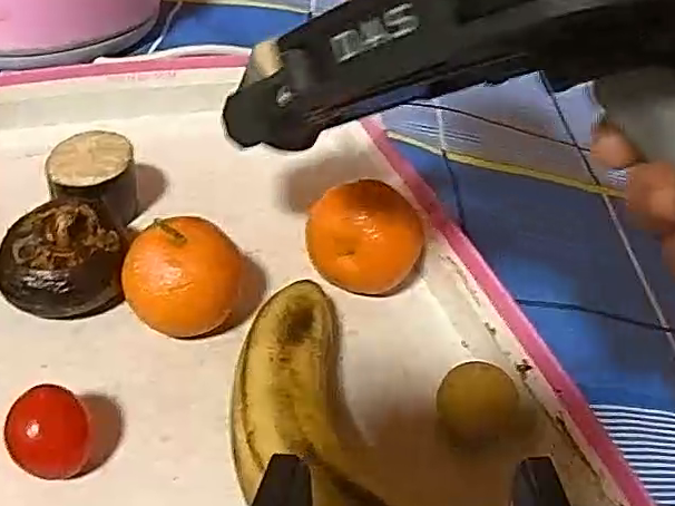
1. Someone sees this photo reflected in a mirror. Which half, right or left, should they look at to find the small round yellow fruit located at column 477, row 399?
a. right
b. left
b.
2. If the image's left-right axis were reversed, which side of the small red fruit located at column 50, row 424 would the small round yellow fruit located at column 477, row 399 be on: left or right?
a. right
b. left
b.
3. Someone sees this photo reflected in a mirror. Which half, left or right, should they look at to find the small red fruit located at column 50, row 424?
a. left
b. right
b.
